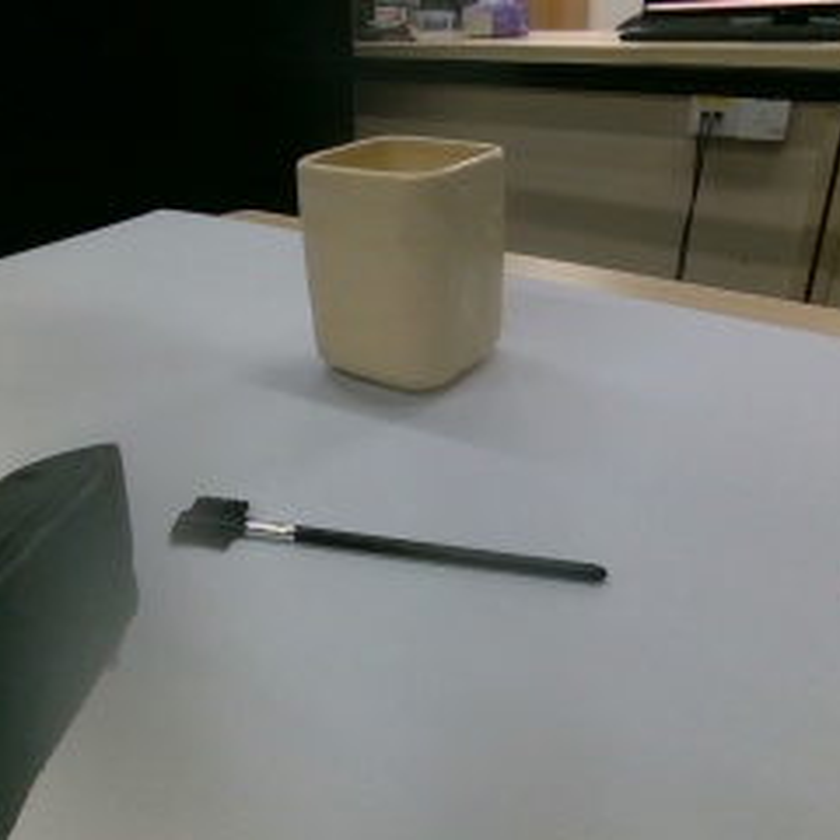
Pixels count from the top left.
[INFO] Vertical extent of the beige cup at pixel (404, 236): 11.2 centimetres
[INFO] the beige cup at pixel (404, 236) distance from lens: 34.1 centimetres
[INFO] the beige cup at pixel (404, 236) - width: 9.6 centimetres
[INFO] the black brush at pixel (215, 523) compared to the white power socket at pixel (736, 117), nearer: The black brush
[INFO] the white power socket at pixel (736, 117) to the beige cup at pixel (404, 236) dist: 128.5 centimetres
